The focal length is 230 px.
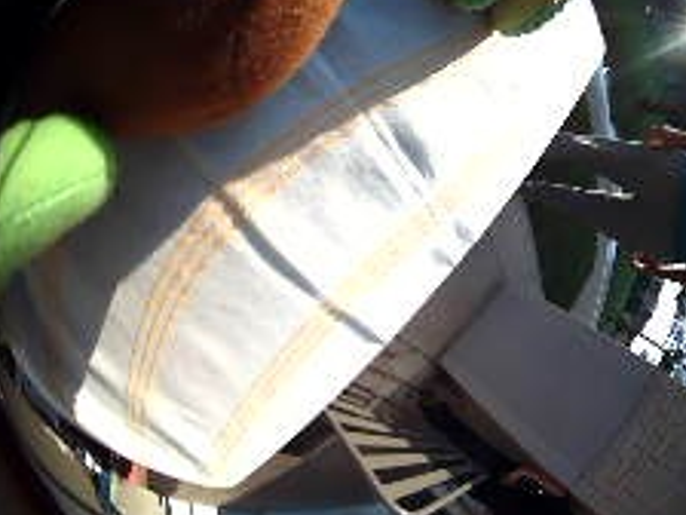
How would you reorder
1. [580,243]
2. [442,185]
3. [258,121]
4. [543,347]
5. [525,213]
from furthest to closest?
[580,243], [525,213], [543,347], [442,185], [258,121]

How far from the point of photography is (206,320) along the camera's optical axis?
94 millimetres

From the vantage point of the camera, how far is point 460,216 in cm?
12.0

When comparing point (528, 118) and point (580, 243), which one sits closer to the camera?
point (528, 118)

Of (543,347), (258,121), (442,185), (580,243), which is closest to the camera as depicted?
(258,121)

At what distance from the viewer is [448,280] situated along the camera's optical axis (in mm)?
1229

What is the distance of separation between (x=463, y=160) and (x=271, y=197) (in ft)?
0.323

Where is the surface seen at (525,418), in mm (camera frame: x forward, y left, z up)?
(856, -952, -933)

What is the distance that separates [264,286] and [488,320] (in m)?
1.709

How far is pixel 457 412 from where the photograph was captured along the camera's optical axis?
133.9 cm

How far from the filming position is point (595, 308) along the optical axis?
7.541ft

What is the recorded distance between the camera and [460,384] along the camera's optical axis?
4.144 feet

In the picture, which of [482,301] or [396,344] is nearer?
[396,344]

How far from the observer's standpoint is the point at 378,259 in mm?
112

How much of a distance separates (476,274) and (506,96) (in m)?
1.430

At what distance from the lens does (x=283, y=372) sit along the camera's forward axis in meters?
0.117

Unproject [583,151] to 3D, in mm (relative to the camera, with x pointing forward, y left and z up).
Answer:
(568, -987, 455)

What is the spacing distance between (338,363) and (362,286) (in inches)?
1.96

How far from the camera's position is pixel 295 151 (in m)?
0.082

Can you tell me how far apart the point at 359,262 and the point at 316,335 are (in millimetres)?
43

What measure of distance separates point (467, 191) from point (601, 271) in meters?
4.380

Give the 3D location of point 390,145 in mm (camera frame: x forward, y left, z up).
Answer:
(92, -19, 49)

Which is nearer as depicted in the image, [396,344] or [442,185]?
[442,185]
